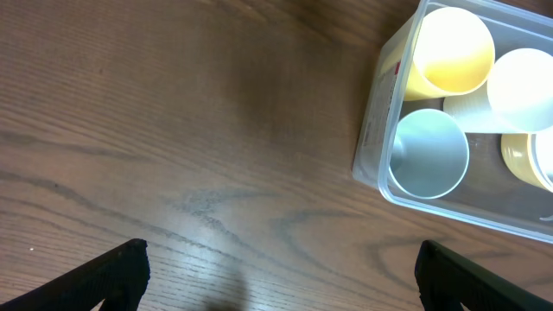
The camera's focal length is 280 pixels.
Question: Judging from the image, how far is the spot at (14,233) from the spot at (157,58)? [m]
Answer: 0.232 meters.

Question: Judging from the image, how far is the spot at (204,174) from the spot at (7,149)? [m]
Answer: 0.198 meters.

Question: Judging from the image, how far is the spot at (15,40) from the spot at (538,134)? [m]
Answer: 0.536 meters.

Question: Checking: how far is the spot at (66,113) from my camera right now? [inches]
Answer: 11.3 inches.

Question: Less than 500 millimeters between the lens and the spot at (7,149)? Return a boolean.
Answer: True

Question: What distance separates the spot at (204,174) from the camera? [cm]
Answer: 30.3 centimeters.

